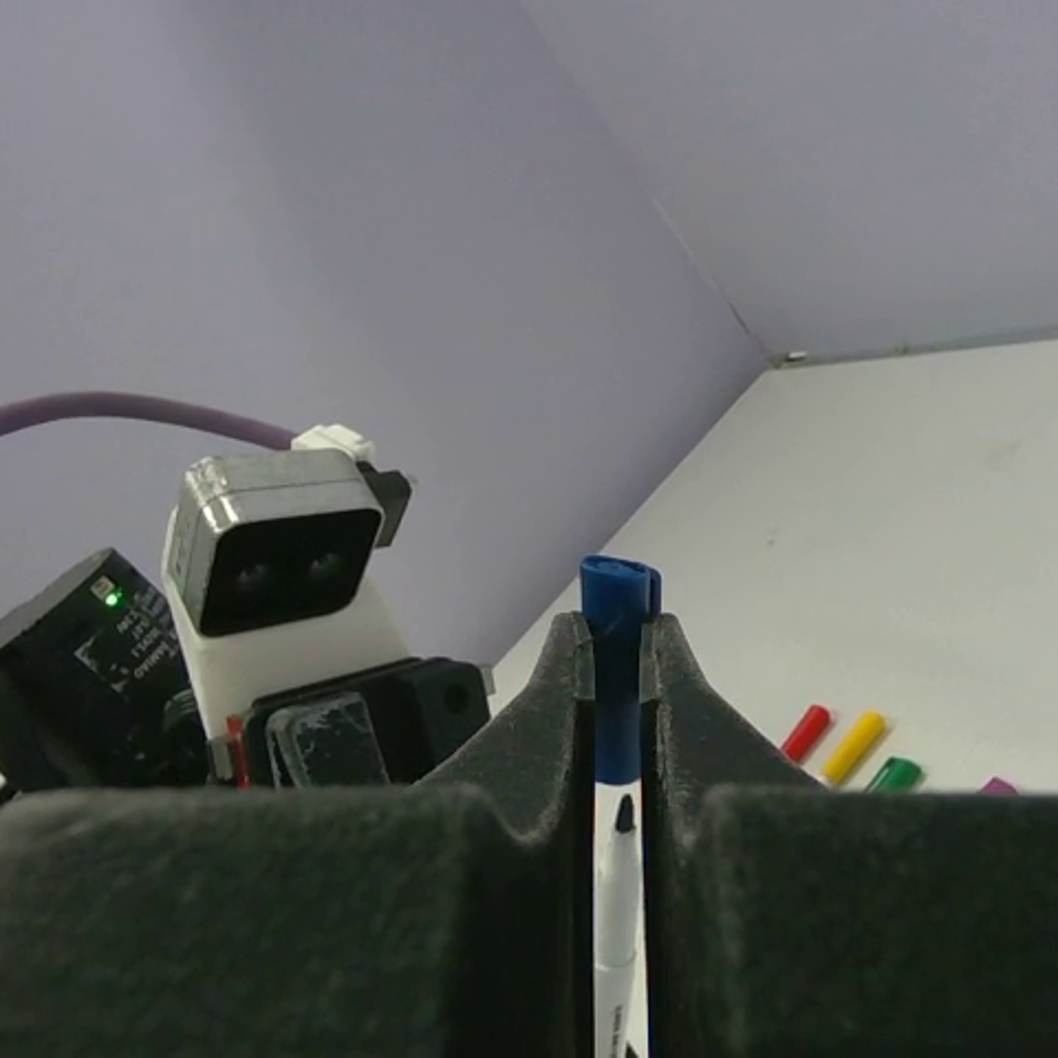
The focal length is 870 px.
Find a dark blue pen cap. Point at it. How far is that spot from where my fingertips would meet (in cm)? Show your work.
Where the fingertips would meet: pixel (620, 632), depth: about 15.0 cm
Dark blue pen cap: pixel (620, 589), depth: about 13.7 cm
Forward = object depth - fingertip depth = 13.7 - 15.0 = -1.3 cm
Right of the fingertips: about 0.0 cm
Down from the fingertips: about -0.8 cm
Distance = sqrt(forward^2 + right^2 + down^2) = sqrt((-1.3)^2 + 0.0^2 + (-0.8)^2) = 1.5 cm
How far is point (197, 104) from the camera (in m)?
0.68
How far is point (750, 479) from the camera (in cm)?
74.5
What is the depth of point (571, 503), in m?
0.86
